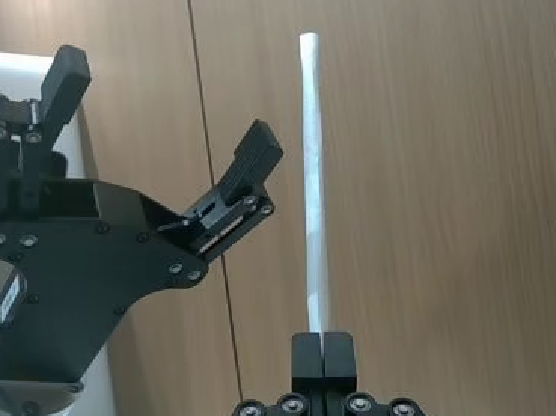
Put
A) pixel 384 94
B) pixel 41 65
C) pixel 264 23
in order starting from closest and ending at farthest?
1. pixel 384 94
2. pixel 264 23
3. pixel 41 65

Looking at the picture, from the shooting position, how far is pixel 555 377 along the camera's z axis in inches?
19.07

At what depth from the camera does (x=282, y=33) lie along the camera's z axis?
2.174 ft

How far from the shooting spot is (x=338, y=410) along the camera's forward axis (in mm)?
151

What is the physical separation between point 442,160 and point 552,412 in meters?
0.234

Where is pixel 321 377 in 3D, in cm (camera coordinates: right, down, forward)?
(1.2, 4.5, 15.6)

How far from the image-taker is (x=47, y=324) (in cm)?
23.9

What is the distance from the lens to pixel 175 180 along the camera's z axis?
2.737ft

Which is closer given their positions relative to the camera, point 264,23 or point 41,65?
point 264,23

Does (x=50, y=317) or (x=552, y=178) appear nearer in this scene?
(x=50, y=317)

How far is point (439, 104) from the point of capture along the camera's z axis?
0.535 m

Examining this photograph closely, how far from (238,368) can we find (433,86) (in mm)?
452

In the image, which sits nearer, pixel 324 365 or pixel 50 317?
pixel 324 365

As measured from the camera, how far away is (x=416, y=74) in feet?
1.799

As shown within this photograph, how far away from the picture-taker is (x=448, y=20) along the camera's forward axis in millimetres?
520

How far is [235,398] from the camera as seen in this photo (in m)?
0.796

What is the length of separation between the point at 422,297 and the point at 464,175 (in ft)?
0.415

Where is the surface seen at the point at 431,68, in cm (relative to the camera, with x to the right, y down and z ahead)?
(14.0, -12.7, 53.6)

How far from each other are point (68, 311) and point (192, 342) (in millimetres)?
634

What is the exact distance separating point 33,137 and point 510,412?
0.478m

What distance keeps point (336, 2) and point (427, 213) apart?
23.5 centimetres

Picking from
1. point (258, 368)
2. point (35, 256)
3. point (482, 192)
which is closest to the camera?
point (35, 256)

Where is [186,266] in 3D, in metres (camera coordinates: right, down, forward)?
(-0.038, 0.024, 0.244)
